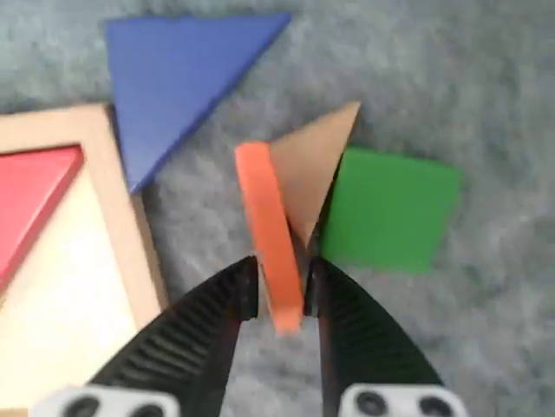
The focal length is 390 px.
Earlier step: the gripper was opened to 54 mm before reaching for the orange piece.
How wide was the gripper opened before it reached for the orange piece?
The gripper was opened to 54 mm.
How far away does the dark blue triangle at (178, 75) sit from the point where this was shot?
10.5 cm
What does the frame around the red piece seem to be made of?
It seems to be made of light-coloured wood.
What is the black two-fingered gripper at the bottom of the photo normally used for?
It is normally used for grasping and moving objects.
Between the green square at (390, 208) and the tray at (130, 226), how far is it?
7.8 cm
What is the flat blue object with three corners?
It is a triangular puzzle piece.
